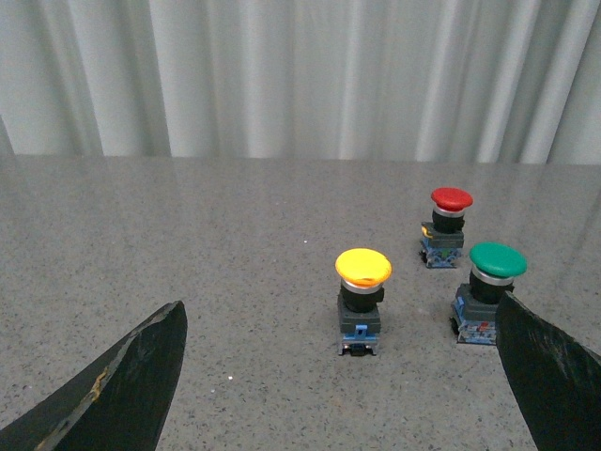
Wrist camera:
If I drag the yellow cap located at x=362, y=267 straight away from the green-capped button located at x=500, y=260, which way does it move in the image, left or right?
left
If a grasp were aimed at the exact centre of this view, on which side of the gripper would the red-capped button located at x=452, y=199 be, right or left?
right
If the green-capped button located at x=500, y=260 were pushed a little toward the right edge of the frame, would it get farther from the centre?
yes
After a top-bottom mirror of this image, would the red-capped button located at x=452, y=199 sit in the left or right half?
right
